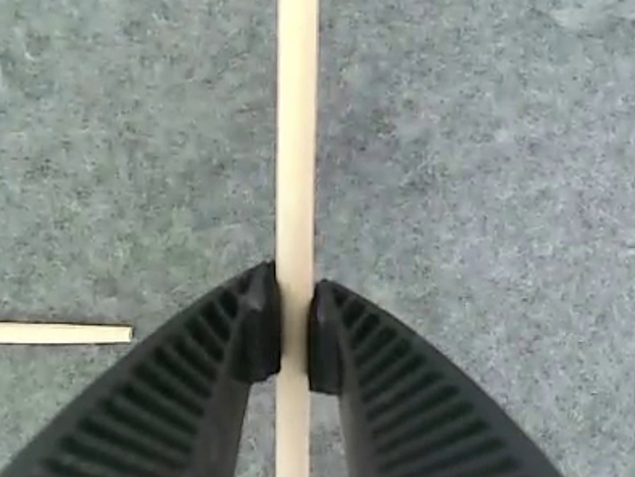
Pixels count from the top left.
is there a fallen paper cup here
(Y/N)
N
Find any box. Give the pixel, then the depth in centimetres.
This photo doesn't show any box.
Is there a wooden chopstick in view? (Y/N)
Y
